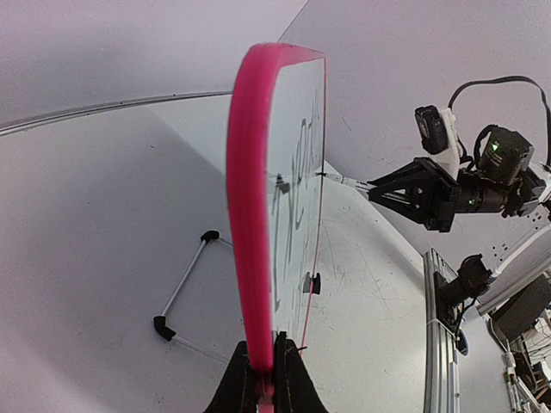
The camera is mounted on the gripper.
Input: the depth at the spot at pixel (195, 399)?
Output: Around 213 millimeters.
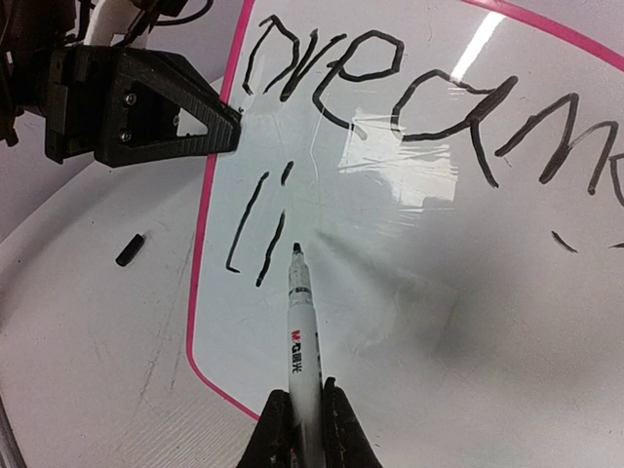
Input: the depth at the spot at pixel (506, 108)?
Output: Around 102 millimeters.
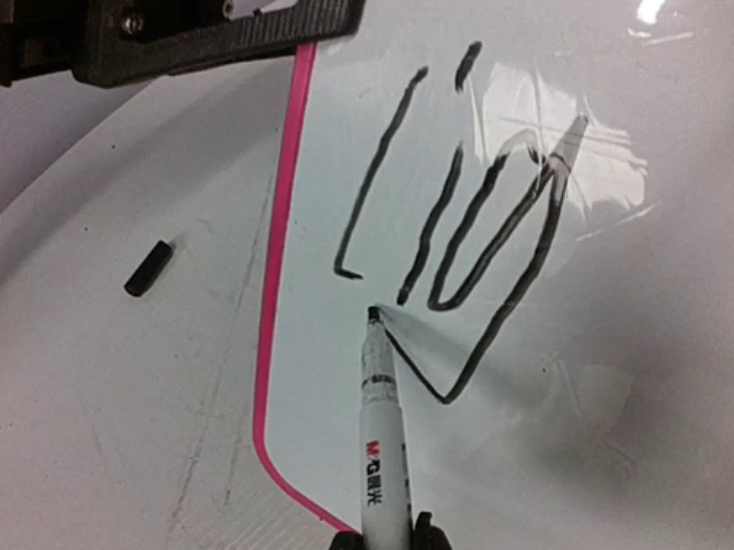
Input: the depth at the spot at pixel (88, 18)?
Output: Around 116 millimeters.
